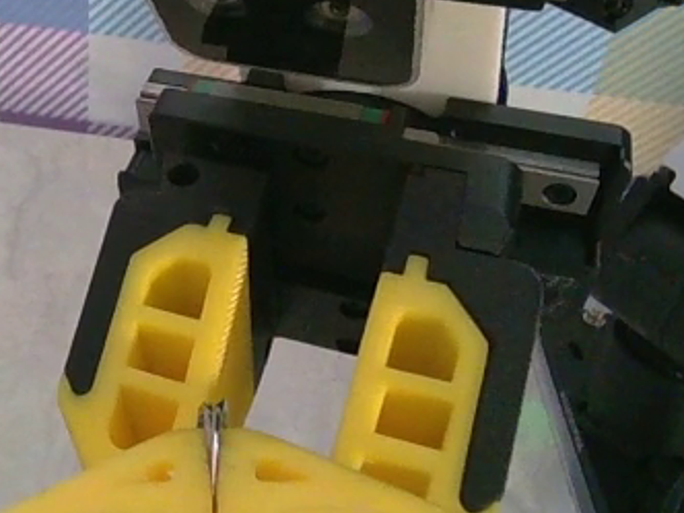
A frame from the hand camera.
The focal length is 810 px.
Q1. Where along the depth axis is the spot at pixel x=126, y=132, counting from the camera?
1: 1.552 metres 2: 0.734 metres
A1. 2

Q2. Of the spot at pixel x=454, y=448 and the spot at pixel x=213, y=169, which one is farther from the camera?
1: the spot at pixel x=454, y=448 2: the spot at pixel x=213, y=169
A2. 2

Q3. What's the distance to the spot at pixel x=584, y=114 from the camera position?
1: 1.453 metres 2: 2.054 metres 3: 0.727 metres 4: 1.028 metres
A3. 3

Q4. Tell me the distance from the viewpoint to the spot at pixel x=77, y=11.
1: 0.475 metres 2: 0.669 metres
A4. 2

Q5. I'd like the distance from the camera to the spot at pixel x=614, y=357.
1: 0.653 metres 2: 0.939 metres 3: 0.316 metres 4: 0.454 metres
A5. 4

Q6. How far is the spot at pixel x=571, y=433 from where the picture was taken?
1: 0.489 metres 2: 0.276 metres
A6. 1

